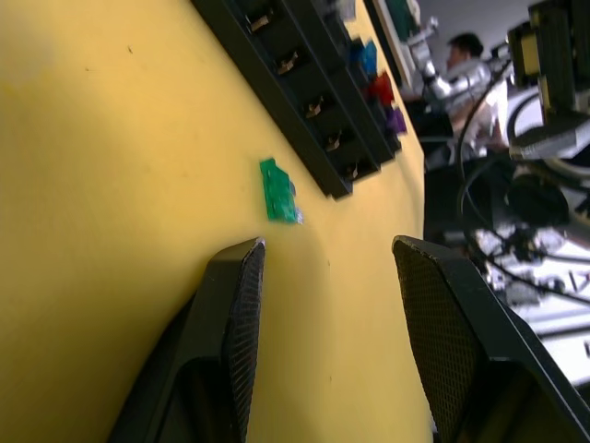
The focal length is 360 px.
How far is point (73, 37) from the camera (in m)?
0.07
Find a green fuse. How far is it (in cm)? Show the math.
Position in the image: (279, 189)
Edge pixels: (276, 164), (286, 222)
Size in pixels = √((286 − 276)² + (222 − 164)²) = 59 px
Physical size ≈ 2.1 cm
Distance = focal length × physical size / size in pixels = 360 × 2.1 / 59 = 12.8 cm
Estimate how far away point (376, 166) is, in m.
0.16
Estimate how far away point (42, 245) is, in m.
0.06
